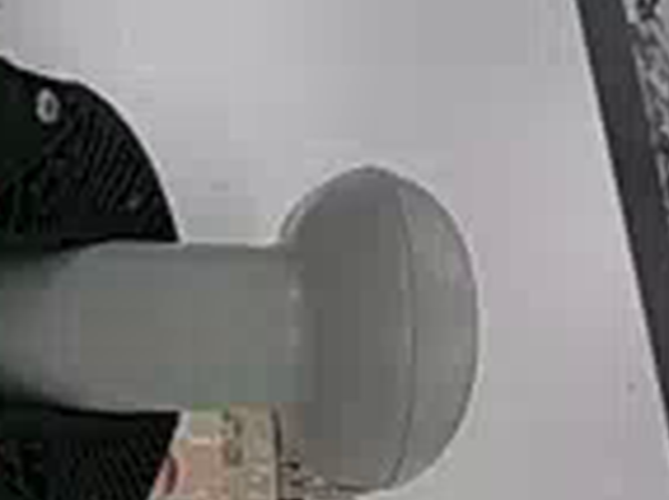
For the surface at x=633, y=35 versus the surface at x=498, y=250, the deeper object is the surface at x=633, y=35.
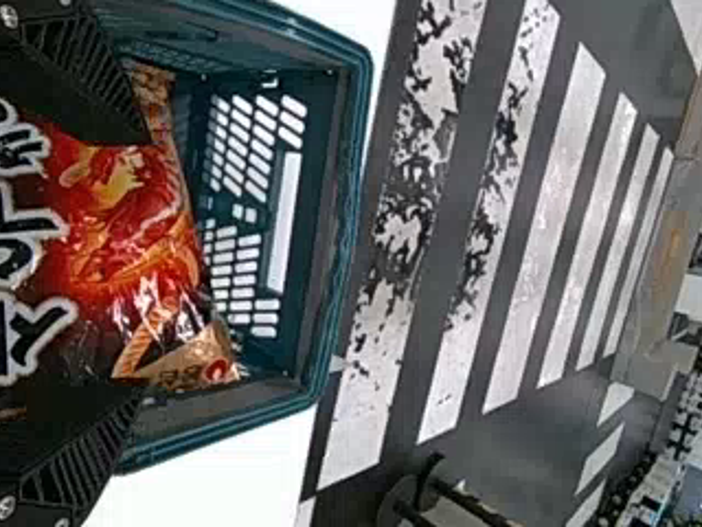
For the surface at x=591, y=82 versus the surface at x=648, y=264, the deeper object is the surface at x=648, y=264.
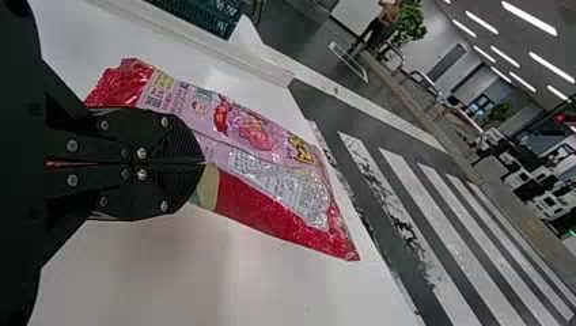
For the surface at x=417, y=299 versus the surface at x=334, y=56, the deeper object is the surface at x=334, y=56.
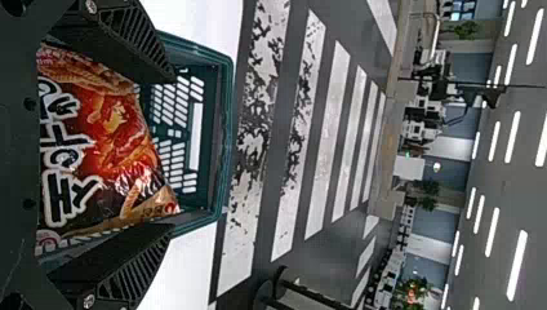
For the snack bag near x=110, y=136 versus the surface at x=378, y=162, the deeper object is the surface at x=378, y=162.
